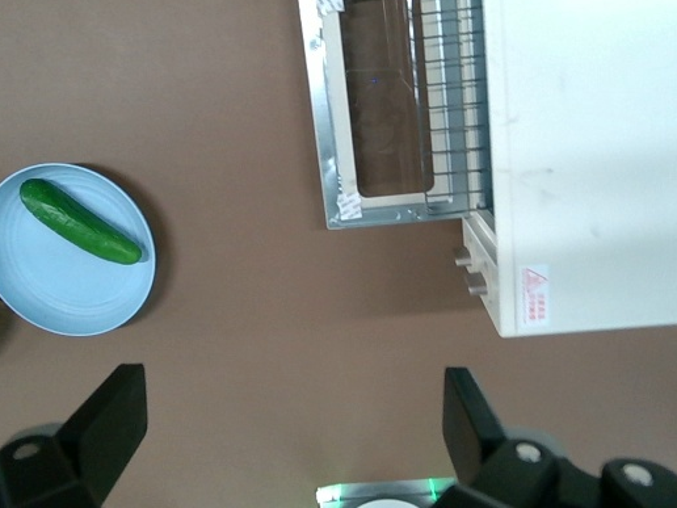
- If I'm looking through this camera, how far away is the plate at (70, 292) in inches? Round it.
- Approximately 26 in
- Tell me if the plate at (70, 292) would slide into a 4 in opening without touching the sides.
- No
